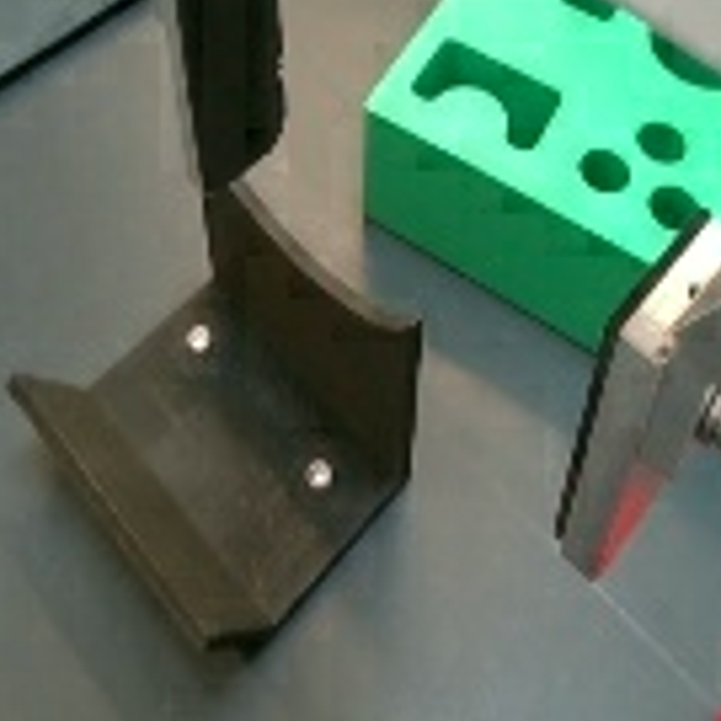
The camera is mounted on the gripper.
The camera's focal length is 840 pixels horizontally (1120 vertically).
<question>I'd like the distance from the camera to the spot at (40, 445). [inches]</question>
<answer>13.8 in</answer>
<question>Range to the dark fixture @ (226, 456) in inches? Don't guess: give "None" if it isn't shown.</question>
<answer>13.4 in</answer>
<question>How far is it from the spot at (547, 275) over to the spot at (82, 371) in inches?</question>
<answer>8.2 in</answer>
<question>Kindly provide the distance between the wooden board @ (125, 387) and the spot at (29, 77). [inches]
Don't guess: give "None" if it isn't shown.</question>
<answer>None</answer>
